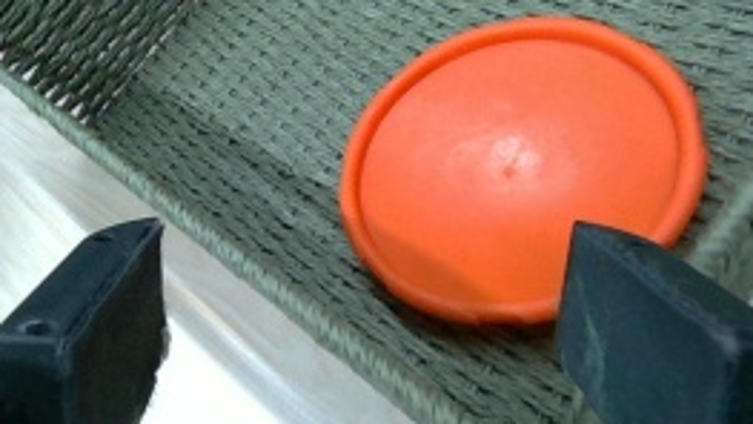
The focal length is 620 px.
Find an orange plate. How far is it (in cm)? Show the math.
Location: (525, 133)
Edges: (367, 262), (672, 69)
Span in the image = √((672 − 367)² + (262 − 69)²) = 361 px
True span ≈ 14.5 cm
Depth = focal length × true span ÷ span in the image = 620 × 14.5 ÷ 361 = 24.9 cm
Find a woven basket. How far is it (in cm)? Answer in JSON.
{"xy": [204, 61], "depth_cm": 41.9}
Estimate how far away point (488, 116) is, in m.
0.28
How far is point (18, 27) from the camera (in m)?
0.38
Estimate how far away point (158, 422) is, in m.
0.31
